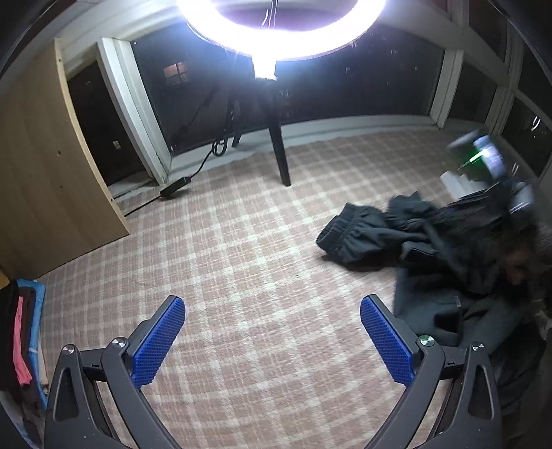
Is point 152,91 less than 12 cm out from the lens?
No
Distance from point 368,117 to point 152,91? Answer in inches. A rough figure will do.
19 in or so.
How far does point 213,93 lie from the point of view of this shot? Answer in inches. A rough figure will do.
13 in or so.
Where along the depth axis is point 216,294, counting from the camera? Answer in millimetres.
It's 248 mm away.
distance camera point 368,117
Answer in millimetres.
It's 446 mm away.
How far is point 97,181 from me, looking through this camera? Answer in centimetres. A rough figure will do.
The camera is 24 cm from point 97,181.
